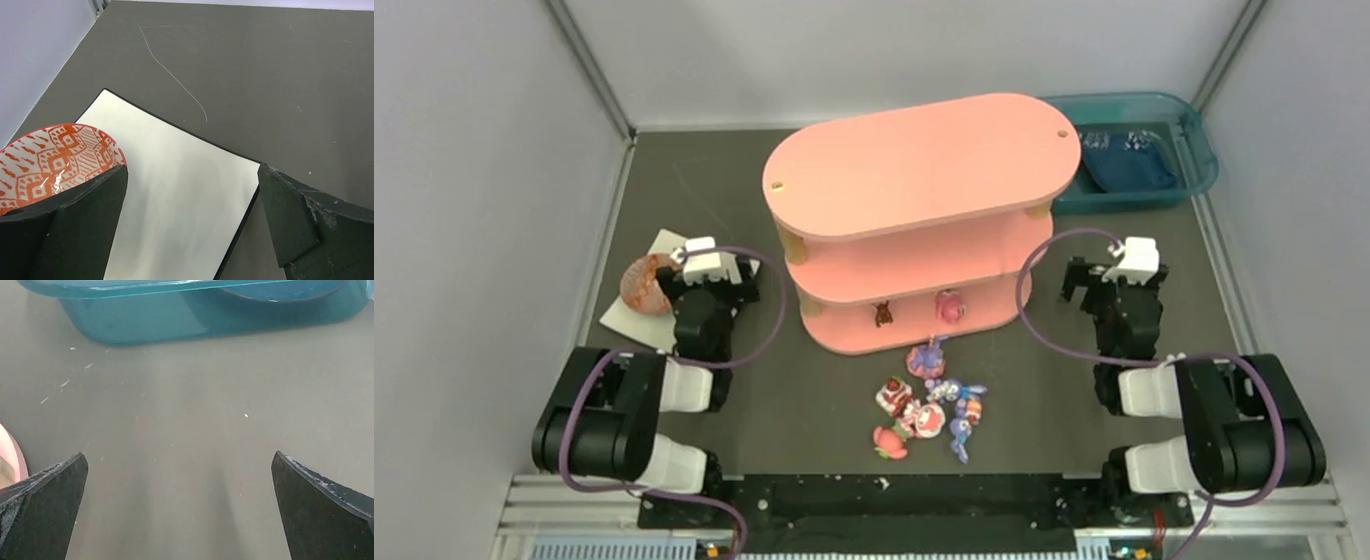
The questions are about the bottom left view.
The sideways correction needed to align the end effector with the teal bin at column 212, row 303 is 25 millimeters right.
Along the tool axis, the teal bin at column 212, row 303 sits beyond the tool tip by 162 millimeters.
